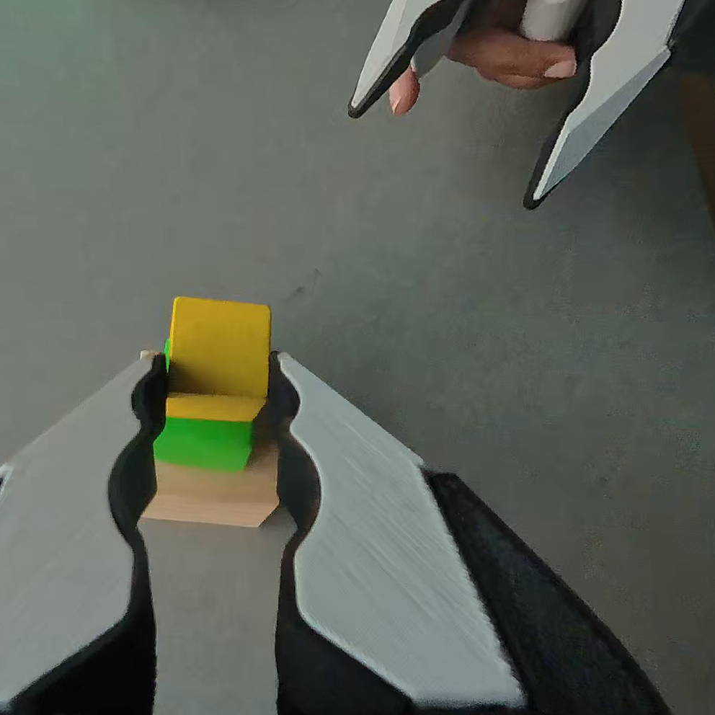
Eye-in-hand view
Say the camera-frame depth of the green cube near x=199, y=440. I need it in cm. About 16.5 centimetres
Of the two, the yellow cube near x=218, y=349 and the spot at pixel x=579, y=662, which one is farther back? The yellow cube near x=218, y=349
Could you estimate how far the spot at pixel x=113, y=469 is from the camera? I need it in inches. About 3.5 inches
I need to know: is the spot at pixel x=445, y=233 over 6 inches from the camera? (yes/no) Yes
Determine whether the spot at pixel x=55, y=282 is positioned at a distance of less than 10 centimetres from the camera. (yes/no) No
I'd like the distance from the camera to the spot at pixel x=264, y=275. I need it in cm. About 27.9 centimetres
